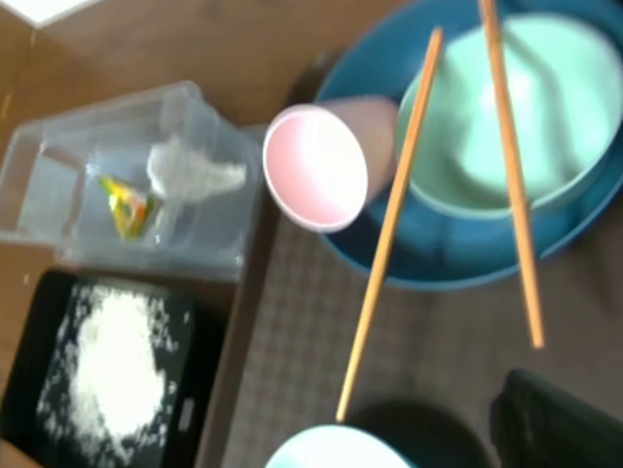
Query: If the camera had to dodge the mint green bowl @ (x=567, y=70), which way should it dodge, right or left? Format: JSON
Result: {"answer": "left"}
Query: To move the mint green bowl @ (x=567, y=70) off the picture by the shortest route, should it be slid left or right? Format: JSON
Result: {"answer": "right"}
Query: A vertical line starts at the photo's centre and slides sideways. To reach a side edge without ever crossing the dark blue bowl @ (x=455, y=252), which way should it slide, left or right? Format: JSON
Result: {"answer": "left"}
